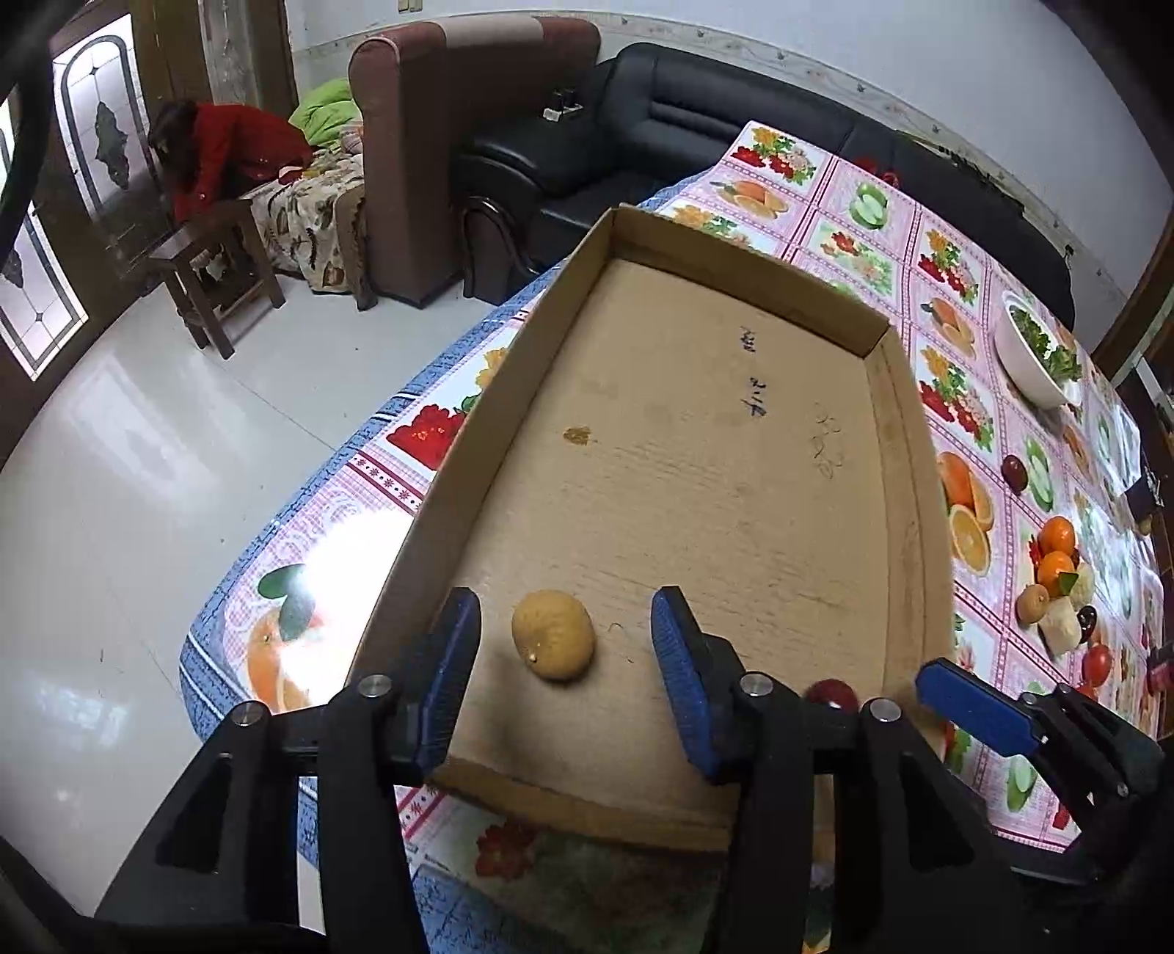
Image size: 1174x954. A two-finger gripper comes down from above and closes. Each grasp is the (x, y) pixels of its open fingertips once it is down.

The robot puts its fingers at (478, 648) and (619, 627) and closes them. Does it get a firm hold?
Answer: Yes

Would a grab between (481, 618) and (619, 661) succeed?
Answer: Yes

